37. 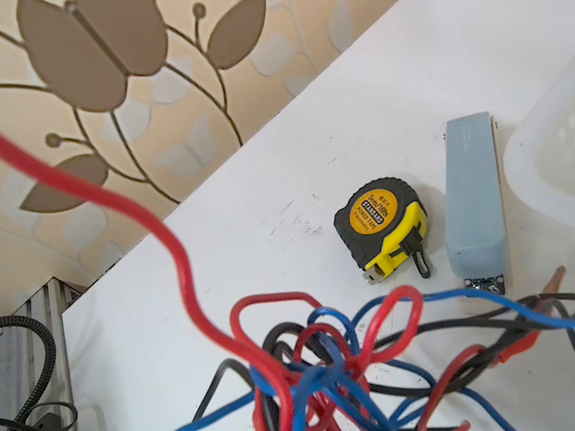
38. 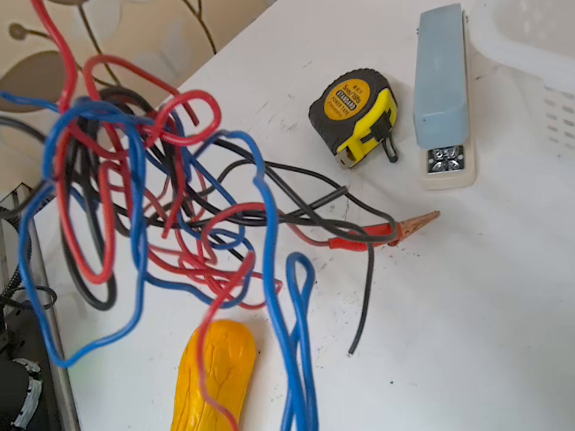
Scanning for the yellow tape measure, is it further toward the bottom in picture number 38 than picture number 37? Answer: no
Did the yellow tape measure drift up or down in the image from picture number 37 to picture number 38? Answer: up
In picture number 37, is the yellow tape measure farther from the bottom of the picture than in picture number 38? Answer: no
